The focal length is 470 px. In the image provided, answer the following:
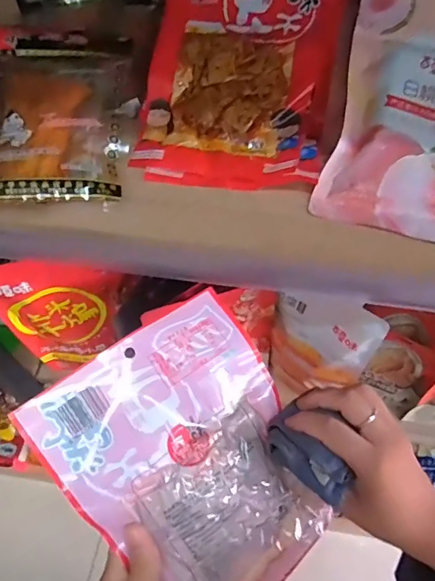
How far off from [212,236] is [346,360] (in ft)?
0.814

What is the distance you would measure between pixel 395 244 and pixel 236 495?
0.246m

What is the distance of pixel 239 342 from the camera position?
14.25 inches

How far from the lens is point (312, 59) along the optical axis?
0.464 metres

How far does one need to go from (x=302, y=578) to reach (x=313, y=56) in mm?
1138

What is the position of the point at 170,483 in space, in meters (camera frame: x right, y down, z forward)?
(-0.032, 0.134, 0.324)

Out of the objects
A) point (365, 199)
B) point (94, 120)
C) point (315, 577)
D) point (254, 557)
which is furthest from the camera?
point (315, 577)

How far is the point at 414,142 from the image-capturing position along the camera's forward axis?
410 millimetres

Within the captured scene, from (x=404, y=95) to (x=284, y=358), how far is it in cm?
35.0

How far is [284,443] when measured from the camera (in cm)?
33.5

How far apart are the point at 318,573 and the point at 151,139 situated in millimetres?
1090

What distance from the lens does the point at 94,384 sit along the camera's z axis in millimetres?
323

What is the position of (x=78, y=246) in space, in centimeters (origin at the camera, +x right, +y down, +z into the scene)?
(-12.3, -3.8, 43.5)

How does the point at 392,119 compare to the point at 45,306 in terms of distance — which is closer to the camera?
the point at 392,119

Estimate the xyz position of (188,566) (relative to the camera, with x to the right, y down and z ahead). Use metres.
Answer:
(-0.020, 0.195, 0.327)

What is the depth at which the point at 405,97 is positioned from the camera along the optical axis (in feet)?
1.394

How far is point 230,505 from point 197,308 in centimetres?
14.7

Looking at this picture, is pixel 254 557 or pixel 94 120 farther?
pixel 94 120

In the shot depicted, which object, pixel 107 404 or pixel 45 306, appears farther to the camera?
pixel 45 306

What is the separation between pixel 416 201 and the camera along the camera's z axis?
408mm

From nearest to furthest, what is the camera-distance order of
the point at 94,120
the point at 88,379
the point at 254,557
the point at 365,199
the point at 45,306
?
the point at 88,379 < the point at 254,557 < the point at 365,199 < the point at 94,120 < the point at 45,306

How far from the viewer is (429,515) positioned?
0.325m

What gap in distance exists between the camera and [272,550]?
36.7cm
